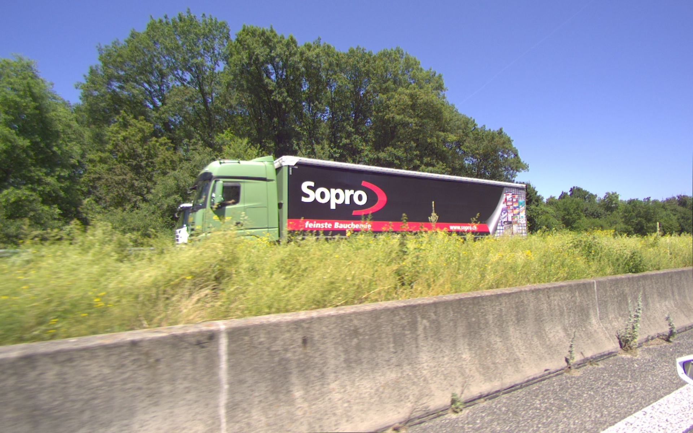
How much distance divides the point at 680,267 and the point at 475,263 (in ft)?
14.6

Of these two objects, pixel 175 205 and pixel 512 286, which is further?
pixel 175 205

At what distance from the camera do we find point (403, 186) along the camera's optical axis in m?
14.9

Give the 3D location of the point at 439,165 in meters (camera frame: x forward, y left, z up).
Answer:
(46.10, -11.72, 6.64)

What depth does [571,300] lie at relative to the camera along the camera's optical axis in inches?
164

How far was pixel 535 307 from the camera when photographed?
3.80 meters

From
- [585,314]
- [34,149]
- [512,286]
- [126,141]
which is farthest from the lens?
[126,141]

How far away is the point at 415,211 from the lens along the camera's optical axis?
15.0 meters

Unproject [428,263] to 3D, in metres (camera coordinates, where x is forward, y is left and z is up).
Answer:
(3.86, -0.86, -0.46)

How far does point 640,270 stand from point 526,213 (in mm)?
15048

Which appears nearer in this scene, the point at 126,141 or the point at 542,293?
the point at 542,293

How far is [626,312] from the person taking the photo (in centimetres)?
476

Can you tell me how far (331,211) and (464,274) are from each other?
30.5 ft

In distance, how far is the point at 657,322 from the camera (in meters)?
4.92

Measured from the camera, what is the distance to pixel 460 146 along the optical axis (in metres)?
68.7

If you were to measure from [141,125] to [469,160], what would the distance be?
5074 centimetres

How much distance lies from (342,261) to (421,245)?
1410 millimetres

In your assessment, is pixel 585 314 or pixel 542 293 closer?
pixel 542 293

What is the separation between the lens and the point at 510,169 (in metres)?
67.4

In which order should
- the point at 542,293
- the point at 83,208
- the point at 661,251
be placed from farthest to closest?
the point at 83,208
the point at 661,251
the point at 542,293

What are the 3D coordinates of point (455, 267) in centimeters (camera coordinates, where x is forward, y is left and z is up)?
(411, -123, -54)

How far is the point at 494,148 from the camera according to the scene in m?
64.0

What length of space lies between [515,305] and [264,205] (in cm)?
940
